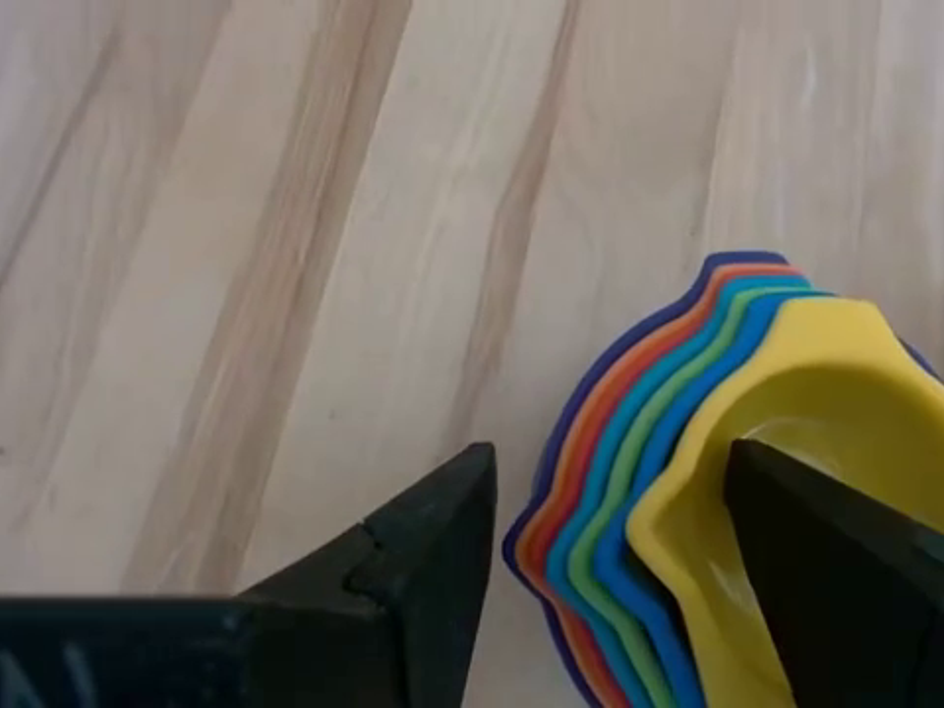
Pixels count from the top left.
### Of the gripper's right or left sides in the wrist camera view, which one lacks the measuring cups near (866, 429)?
left

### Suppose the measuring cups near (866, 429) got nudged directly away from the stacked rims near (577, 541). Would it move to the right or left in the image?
right

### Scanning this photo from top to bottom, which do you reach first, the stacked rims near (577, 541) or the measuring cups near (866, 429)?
the measuring cups

